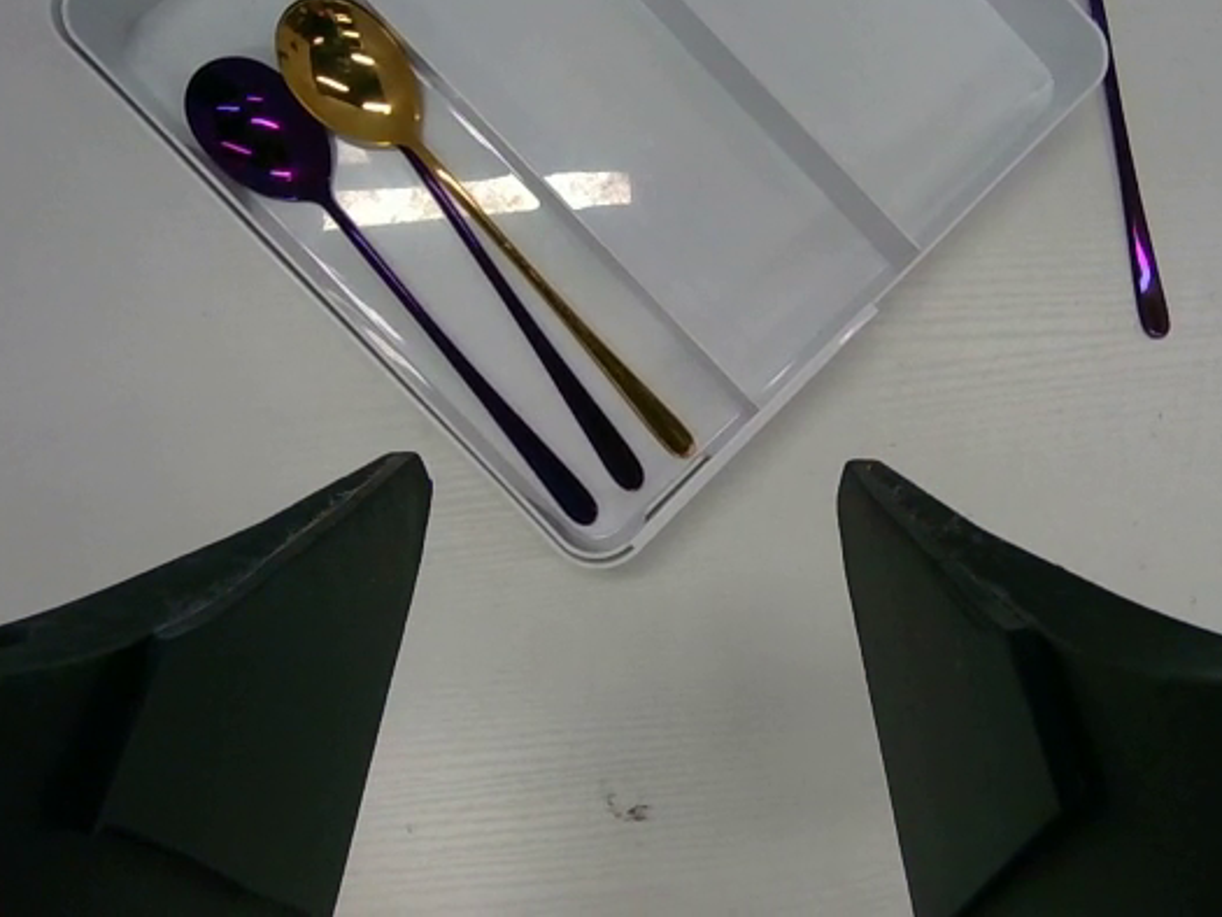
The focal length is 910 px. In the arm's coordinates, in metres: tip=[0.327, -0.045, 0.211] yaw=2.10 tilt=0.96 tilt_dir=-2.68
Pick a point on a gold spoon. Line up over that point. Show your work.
Gold spoon: at (478, 208)
Spot straight below the gripper: (606, 454)
Error right in the image ≈ -0.049 m
Error up in the image ≈ 0.091 m
Image right, in the arm's axes = (cos(yaw), sin(yaw)) = (cos(2.10), sin(2.10)) = (-0.505, 0.863)
Image up, in the arm's axes = (-sin(yaw), cos(yaw)) = (-0.863, -0.505)
Move = error right × image right + error up × image up = -0.049 × (-0.505, 0.863) + 0.091 × (-0.863, -0.505) = (-0.054, -0.088) m
Target = tip + move = (0.327, -0.045) + (-0.054, -0.088) = (0.273, -0.133) m
Length of the move = √((-0.054)² + (-0.088)²) = 0.103 m
Lined up before the move (within 0.02 m)? 0.103 ≥ 0.02, so no
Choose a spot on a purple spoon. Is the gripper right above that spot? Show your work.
Purple spoon: at (373, 266)
Spot straight below the gripper: (606, 454)
Error right in the image ≈ -0.087 m
Error up in the image ≈ 0.068 m
Image right, in the arm's axes = (cos(yaw), sin(yaw)) = (cos(2.10), sin(2.10)) = (-0.505, 0.863)
Image up, in the arm's axes = (-sin(yaw), cos(yaw)) = (-0.863, -0.505)
Move = error right × image right + error up × image up = -0.087 × (-0.505, 0.863) + 0.068 × (-0.863, -0.505) = (-0.015, -0.109) m
Target = tip + move = (0.327, -0.045) + (-0.015, -0.109) = (0.312, -0.154) m
Length of the move = √((-0.015)² + (-0.109)²) = 0.110 m
Lined up (within 0.02 m)? 0.110 ≥ 0.02, so no
